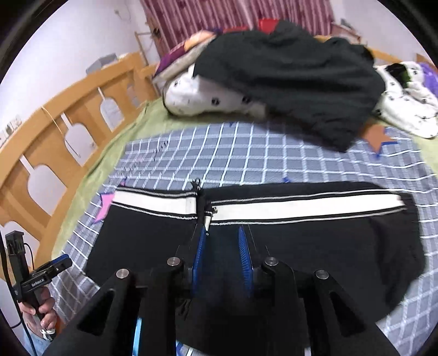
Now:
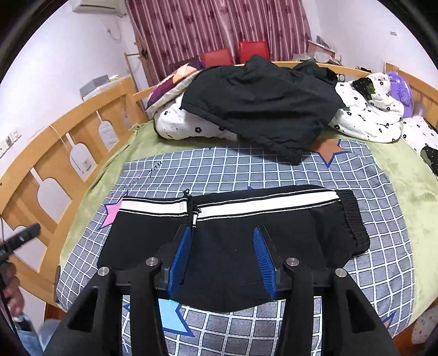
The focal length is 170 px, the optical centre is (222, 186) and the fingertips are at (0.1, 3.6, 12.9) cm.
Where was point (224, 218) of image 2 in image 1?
[251, 224]
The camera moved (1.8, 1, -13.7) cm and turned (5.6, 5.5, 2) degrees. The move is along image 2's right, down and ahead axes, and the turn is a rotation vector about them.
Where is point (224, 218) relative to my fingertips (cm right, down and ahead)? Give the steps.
In image 1: (251, 224)
Lens distortion: small
Without the rotation = (251, 224) rotated by (-5.6, -5.5, -2) degrees = (237, 241)
Shift in y = 241 - 218 = 23 px
Pixels from centre = 241 - 186 = 55 px
Depth = (focal length * move down - pixels from centre * move ahead) / shift = (170 * 1 - 55 * (-13.7)) / 23 = (170 - (-753.5)) / 23 = 923.5 / 23 = 40.2 cm
Right of the camera = (x - centre x) * depth / focal length = (224 - 222) * 40.2 / 170 = 0.5 cm
Down from the camera = (y - centre y) * depth / focal length = (218 - 186) * 40.2 / 170 = 7.6 cm
Offset = (right, down, depth) - fingertips = (0.5, 7.6, 40.2) - (0.1, 3.6, 12.9) = (0.4, 4.0, 27.3) cm
Is that point where the fingertips would close? no
